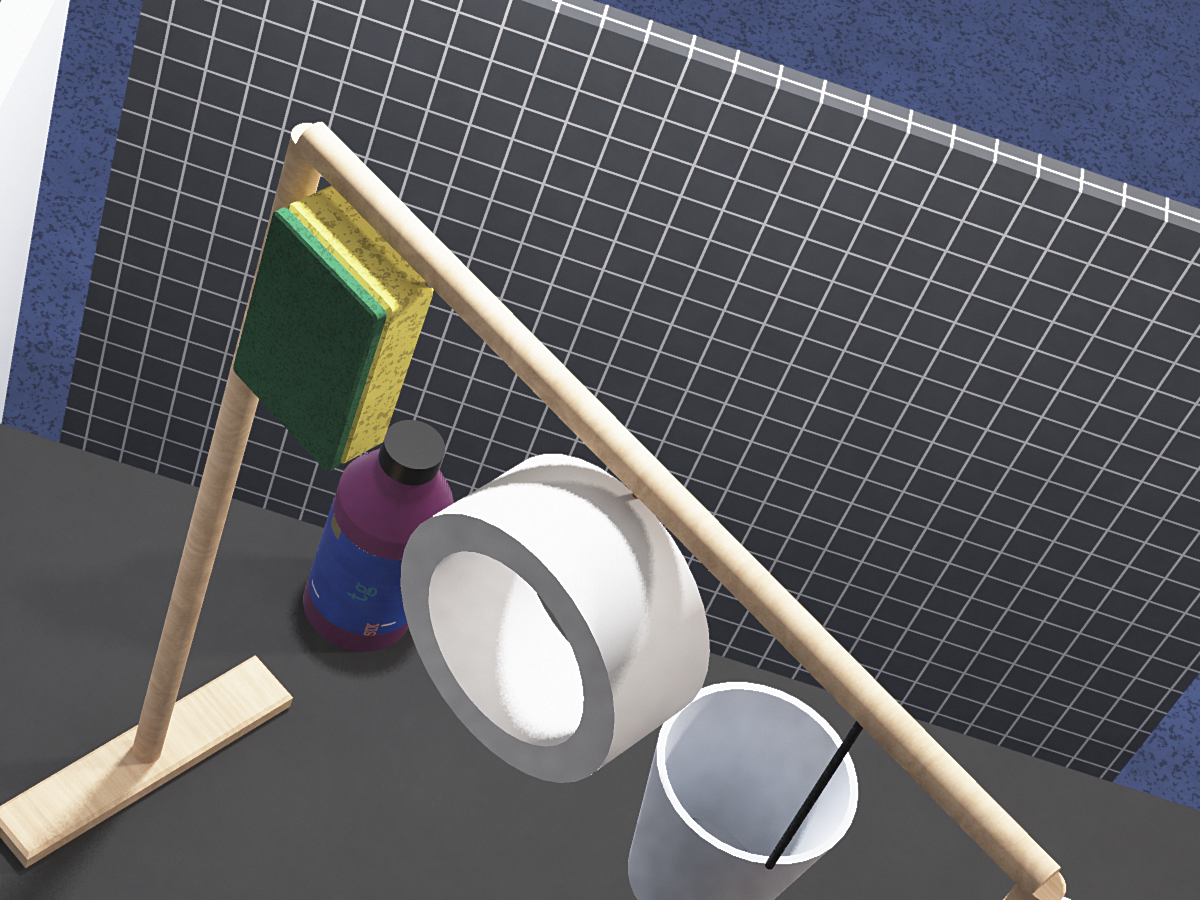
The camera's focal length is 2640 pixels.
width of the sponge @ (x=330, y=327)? 6.5 centimetres, roughly.
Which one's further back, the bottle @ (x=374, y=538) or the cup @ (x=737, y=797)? The bottle is deeper.
